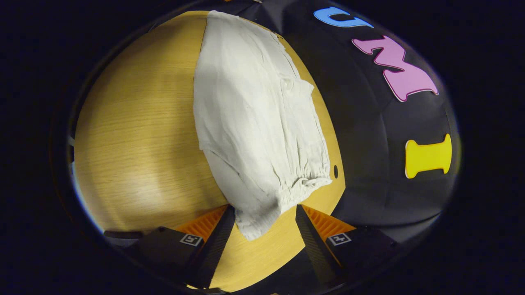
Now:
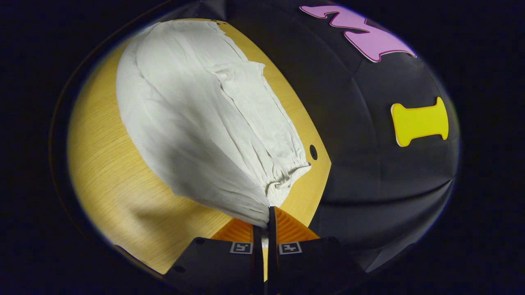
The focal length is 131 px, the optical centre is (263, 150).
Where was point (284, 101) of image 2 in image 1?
[321, 122]
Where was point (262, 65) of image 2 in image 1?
[312, 87]
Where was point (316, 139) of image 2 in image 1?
[339, 162]
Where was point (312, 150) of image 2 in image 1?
[335, 170]
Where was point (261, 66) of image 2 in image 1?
[311, 87]
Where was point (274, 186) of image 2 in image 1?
[301, 181]
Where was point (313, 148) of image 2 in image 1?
[336, 168]
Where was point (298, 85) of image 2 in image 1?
[334, 111]
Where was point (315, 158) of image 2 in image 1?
[336, 176]
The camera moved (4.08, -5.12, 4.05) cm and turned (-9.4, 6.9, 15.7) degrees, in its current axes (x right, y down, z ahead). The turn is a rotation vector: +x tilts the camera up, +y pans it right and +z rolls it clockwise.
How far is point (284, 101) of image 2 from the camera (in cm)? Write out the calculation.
Same point in image 1: (321, 122)
Lens distortion: too large to triangulate
Depth by eye ≈ 33.9 cm
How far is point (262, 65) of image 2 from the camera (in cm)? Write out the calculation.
Same point in image 1: (312, 87)
Lens distortion: too large to triangulate
Depth by eye ≈ 26.6 cm
